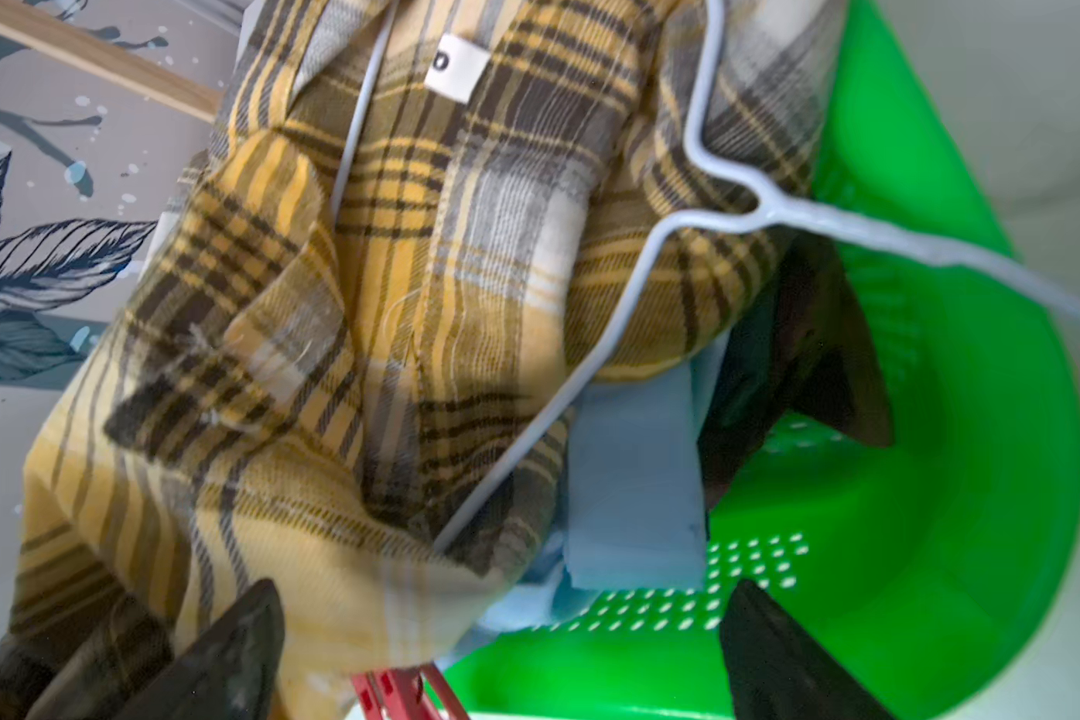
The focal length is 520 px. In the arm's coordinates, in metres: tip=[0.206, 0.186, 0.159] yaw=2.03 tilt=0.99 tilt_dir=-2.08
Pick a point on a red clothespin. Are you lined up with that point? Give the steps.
Red clothespin: at (419, 718)
Spot straight below the gripper: (645, 569)
Gap right in the picture ≈ -0.054 m
Gap up in the picture ≈ -0.037 m
Picture right, in the arm's axes = (cos(yaw), sin(yaw)) = (cos(2.03), sin(2.03)) = (-0.443, 0.896)
Picture up, in the arm's axes = (-sin(yaw), cos(yaw)) = (-0.896, -0.443)
Move = gap right × picture right + gap up × picture up = -0.054 × (-0.443, 0.896) + (-0.037) × (-0.896, -0.443) = (0.057, -0.032) m
Goal = tip + move = (0.206, 0.186) + (0.057, -0.032) = (0.263, 0.154) m
Length of the move = √(0.057² + (-0.032)²) = 0.065 m
Lined up (within 0.02 m)? 0.065 ≥ 0.02, so no
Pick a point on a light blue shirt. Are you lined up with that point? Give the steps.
Light blue shirt: at (629, 475)
Spot straight below the gripper: (645, 569)
Gap right in the picture ≈ -0.003 m
Gap up in the picture ≈ 0.021 m
Picture right, in the arm's axes = (cos(yaw), sin(yaw)) = (cos(2.03), sin(2.03)) = (-0.443, 0.896)
Picture up, in the arm's axes = (-sin(yaw), cos(yaw)) = (-0.896, -0.443)
Move = gap right × picture right + gap up × picture up = -0.003 × (-0.443, 0.896) + 0.021 × (-0.896, -0.443) = (-0.017, -0.012) m
Goal = tip + move = (0.206, 0.186) + (-0.017, -0.012) = (0.189, 0.174) m
Length of the move = √((-0.017)² + (-0.012)²) = 0.021 m
Lined up (within 0.02 m)? 0.021 ≥ 0.02, so no
